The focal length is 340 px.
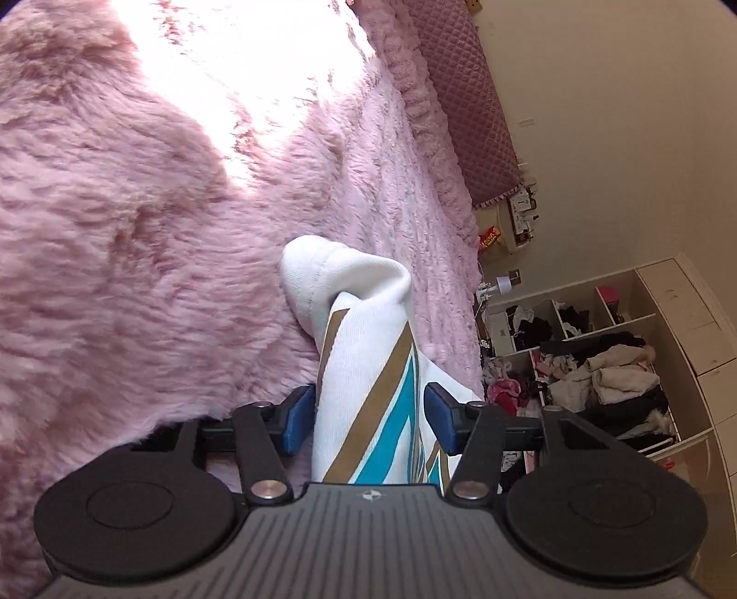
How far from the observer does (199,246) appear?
9.6 centimetres

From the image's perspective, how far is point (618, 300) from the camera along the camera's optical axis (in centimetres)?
252.2

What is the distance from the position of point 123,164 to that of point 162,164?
0.015 meters

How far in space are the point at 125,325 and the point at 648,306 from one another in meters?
3.311

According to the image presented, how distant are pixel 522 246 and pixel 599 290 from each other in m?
1.104

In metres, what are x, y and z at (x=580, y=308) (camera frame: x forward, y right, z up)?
(2.837, 1.995, -0.016)

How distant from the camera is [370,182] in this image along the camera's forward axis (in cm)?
32.0

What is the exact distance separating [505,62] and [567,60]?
431mm

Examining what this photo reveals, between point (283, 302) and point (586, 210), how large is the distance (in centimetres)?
274.5

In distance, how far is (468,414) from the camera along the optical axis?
102 mm

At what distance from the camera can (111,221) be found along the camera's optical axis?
0.214ft

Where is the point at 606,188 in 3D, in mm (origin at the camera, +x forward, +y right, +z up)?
(2012, 1762, 875)

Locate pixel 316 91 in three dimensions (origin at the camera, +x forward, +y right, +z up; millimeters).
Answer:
(227, -41, 166)

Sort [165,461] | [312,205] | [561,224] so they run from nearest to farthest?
[165,461] → [312,205] → [561,224]

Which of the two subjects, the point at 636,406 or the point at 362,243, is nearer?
the point at 362,243

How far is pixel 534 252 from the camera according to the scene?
2.512m

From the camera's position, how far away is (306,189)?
175 mm

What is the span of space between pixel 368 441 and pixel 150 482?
6.6 centimetres

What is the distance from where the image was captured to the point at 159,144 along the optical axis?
82 millimetres

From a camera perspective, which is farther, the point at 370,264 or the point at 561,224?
the point at 561,224

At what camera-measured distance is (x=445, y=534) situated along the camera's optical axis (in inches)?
1.97

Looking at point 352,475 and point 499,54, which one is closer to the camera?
point 352,475

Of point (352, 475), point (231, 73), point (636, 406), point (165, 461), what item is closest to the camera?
point (165, 461)
